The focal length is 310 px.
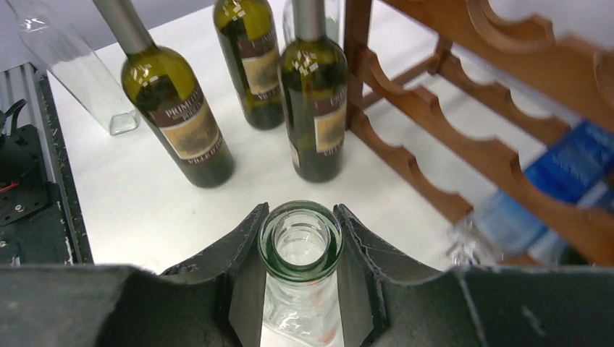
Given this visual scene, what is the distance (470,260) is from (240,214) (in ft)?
0.95

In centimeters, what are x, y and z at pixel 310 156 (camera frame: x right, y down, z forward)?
(0.6, -2.3, 39.7)

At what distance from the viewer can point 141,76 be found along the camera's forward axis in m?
0.30

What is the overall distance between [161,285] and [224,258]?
0.04 metres

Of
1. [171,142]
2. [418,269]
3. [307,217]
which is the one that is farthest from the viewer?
[171,142]

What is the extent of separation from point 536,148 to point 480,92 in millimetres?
123

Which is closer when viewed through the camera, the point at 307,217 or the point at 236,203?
the point at 307,217

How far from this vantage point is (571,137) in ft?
1.19

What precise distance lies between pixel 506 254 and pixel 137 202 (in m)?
0.48

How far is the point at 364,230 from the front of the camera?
0.10 metres

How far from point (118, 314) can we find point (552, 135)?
570 mm

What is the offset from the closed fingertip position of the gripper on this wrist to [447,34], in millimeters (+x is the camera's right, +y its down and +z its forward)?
(122, -136, 114)

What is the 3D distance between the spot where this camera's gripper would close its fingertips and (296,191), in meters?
0.31

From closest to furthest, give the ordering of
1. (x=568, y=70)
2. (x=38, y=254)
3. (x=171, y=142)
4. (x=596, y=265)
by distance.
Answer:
(x=568, y=70)
(x=596, y=265)
(x=171, y=142)
(x=38, y=254)

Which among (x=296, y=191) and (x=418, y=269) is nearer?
(x=418, y=269)

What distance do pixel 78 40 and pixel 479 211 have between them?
549 mm

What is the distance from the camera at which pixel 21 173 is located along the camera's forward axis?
48.6cm

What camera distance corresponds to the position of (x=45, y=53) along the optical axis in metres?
0.40

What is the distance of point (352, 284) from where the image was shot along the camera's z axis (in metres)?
0.09

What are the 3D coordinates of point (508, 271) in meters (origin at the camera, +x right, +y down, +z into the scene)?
(0.023, 0.011, 0.035)

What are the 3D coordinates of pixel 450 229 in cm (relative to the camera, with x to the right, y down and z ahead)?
(18.9, 7.2, 40.9)

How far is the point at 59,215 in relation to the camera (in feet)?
1.50

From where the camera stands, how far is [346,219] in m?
0.12

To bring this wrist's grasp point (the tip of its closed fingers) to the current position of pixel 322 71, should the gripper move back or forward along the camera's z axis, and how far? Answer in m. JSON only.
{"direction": "forward", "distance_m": 0.149}

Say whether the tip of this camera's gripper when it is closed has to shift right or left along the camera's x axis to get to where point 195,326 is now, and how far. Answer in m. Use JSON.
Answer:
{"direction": "left", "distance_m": 0.018}

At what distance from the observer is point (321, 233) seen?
138 millimetres

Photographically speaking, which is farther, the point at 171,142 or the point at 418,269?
the point at 171,142
